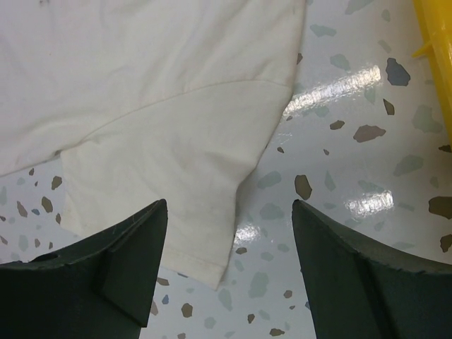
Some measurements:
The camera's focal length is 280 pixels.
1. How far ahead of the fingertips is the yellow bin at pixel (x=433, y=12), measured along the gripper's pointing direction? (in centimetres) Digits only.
6.1
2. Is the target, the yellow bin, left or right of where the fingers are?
right
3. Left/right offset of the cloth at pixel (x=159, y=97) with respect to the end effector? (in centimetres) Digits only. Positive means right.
-6.3
